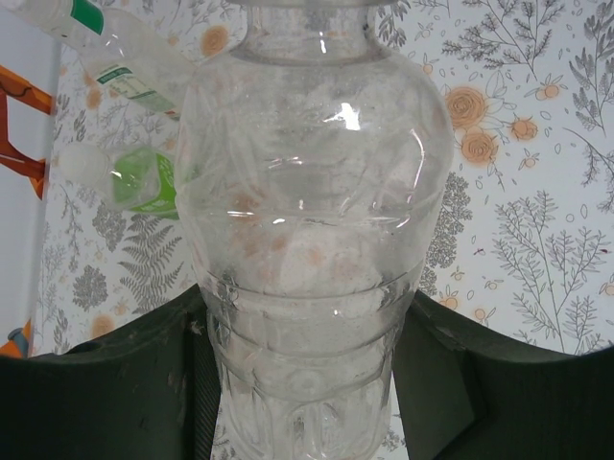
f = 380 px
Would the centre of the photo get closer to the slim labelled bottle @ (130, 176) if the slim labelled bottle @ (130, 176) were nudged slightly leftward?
no

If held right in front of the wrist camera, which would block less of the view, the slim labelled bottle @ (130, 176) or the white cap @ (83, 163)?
the white cap

